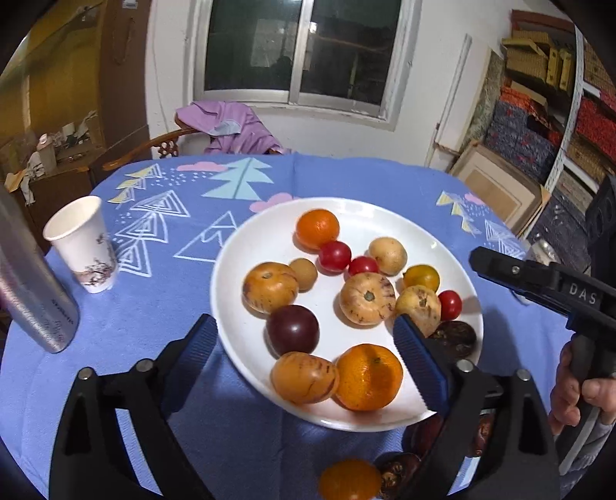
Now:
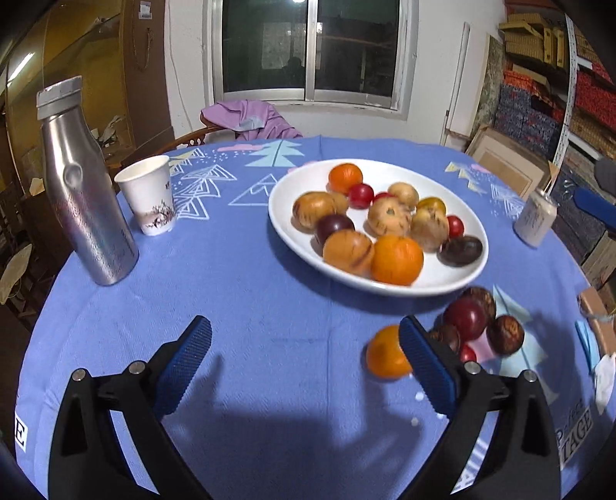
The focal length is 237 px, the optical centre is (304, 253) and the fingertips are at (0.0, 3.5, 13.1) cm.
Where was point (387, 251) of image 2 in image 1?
[355, 381]
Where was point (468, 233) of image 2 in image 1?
[463, 318]
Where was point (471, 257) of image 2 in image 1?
[464, 353]
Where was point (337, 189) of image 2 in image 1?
[306, 245]
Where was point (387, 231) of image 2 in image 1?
[362, 322]
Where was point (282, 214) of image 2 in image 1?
[230, 285]
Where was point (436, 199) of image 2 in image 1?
[428, 267]
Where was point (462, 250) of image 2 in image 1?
[454, 347]
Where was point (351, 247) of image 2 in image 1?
[308, 384]
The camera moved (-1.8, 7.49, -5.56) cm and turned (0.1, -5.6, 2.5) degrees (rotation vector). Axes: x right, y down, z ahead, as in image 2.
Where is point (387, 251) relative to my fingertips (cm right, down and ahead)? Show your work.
Same point in image 1: (355, 381)
Lens distortion: too large to triangulate
Depth ~ 17.5 cm
Right of the camera ~ 6.4 cm
Down from the camera ~ -0.1 cm
Offset = (right, down, depth) - fingertips = (6.4, -0.1, 17.5) - (0.0, 3.5, 13.1) = (6.4, -3.6, 4.4) cm
Between the fingers? no
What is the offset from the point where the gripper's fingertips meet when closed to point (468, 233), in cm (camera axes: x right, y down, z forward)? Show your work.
Same point in image 1: (463, 318)
Lens distortion: too large to triangulate
Depth ~ 23.9 cm
Right of the camera ~ 20.0 cm
Down from the camera ~ -2.4 cm
Offset = (right, down, depth) - fingertips = (20.0, -2.4, 23.9) - (0.0, 3.5, 13.1) = (20.0, -5.9, 10.8) cm
Between the fingers? no
